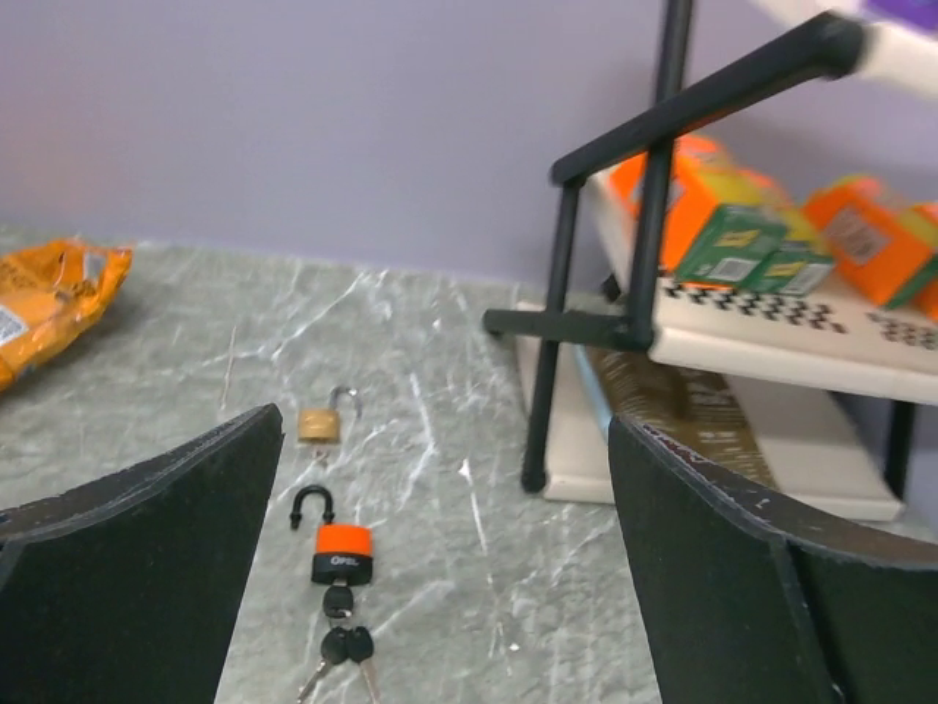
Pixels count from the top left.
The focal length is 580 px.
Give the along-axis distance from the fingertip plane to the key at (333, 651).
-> 1.4 cm
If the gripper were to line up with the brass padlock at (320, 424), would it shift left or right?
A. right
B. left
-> B. left
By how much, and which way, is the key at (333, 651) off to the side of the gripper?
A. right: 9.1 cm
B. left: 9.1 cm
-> B. left: 9.1 cm
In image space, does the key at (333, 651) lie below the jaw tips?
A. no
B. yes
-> B. yes
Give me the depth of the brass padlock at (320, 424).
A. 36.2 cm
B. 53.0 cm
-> B. 53.0 cm
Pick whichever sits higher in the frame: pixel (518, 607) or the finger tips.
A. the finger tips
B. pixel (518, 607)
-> A. the finger tips
